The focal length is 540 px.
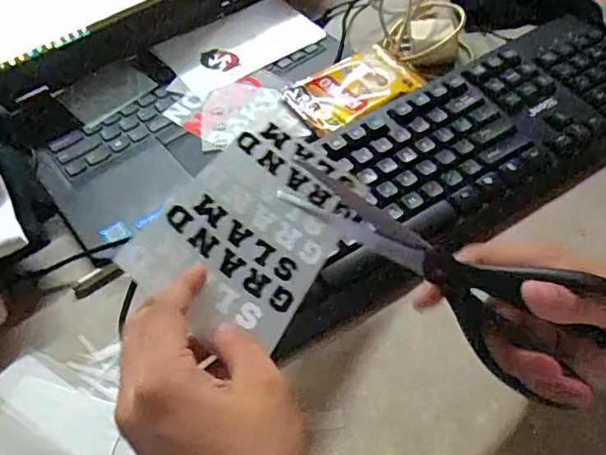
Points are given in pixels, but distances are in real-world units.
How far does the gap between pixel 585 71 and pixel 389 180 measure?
8.49 inches

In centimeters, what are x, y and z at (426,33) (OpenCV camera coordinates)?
(12.1, -19.0, 52.6)

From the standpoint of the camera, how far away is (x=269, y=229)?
333mm

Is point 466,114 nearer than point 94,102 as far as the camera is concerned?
Yes

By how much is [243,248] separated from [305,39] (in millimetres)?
306

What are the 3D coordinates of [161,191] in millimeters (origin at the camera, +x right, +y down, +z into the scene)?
(-116, -30, 449)

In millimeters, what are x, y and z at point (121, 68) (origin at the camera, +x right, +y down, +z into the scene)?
(-174, -152, 526)

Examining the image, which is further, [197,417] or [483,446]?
[483,446]

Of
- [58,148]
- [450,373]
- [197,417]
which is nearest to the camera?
[197,417]

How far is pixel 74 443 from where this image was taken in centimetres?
33.4

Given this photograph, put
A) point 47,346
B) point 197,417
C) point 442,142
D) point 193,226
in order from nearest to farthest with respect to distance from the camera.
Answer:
1. point 197,417
2. point 193,226
3. point 47,346
4. point 442,142

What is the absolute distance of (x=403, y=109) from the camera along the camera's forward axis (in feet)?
1.49

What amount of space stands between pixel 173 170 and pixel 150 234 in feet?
0.58

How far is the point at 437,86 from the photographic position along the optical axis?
1.530 ft

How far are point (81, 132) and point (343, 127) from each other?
0.23 m

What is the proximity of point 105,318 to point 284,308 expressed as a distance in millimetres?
148

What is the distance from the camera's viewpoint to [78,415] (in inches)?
13.66

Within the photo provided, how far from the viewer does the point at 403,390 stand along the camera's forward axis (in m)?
0.34

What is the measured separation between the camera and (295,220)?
0.34 meters

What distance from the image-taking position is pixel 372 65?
1.653 ft

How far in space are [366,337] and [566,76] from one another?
0.30 meters

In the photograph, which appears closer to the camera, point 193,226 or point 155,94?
point 193,226

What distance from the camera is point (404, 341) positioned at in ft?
1.18
